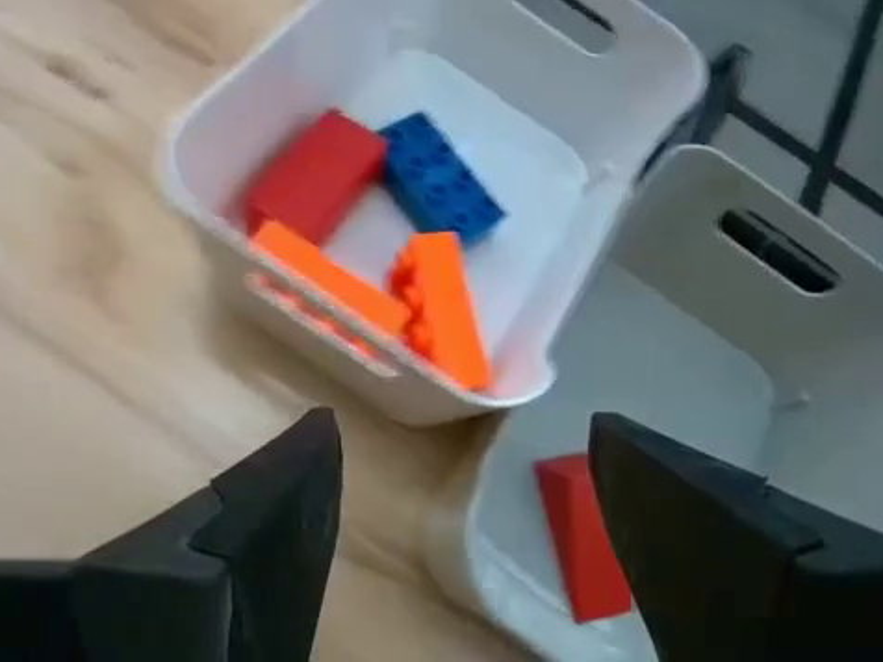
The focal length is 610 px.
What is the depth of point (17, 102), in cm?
25.6
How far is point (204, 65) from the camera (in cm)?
28.7
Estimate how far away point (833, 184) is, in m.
1.66
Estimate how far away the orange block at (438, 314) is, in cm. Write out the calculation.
Real size ≈ 2.5 cm
Opposite edges: (410, 321), (472, 306)
Size in the image = √((472 − 410)² + (321 − 306)²) = 64 px
Distance = focal length × real size ÷ size in the image = 610 × 2.5 ÷ 64 = 23.8 cm
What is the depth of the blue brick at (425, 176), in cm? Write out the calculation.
Real size ≈ 6.8 cm
Opposite edges: (387, 128), (478, 242)
Size in the image = √((478 − 387)² + (242 − 128)²) = 146 px
Distance = focal length × real size ÷ size in the image = 610 × 6.8 ÷ 146 = 28.4 cm
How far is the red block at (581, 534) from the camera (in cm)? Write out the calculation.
Real size ≈ 6.5 cm
Opposite edges: (559, 458), (605, 617)
Size in the image = √((605 − 559)² + (617 − 458)²) = 166 px
Distance = focal length × real size ÷ size in the image = 610 × 6.5 ÷ 166 = 23.9 cm
